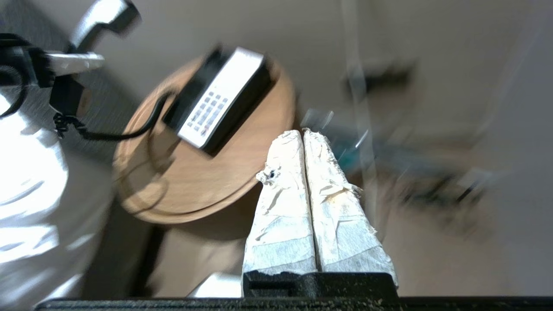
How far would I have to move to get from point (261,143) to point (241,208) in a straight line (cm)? 11.5 cm
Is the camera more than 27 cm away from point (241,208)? Yes
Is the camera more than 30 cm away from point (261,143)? Yes
